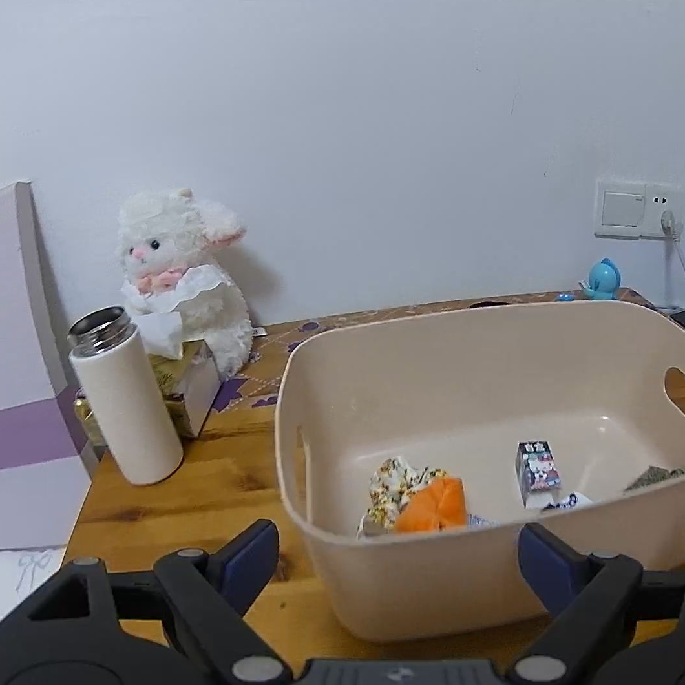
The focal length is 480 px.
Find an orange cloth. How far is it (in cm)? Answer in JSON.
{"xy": [433, 509], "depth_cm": 29.5}
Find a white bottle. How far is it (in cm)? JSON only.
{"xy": [110, 360], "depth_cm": 32.2}
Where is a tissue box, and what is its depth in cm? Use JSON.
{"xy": [189, 384], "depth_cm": 43.8}
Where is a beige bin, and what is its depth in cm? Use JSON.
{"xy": [448, 389], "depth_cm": 38.5}
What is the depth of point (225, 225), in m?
0.474
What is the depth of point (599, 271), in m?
0.609
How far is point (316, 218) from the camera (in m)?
0.574
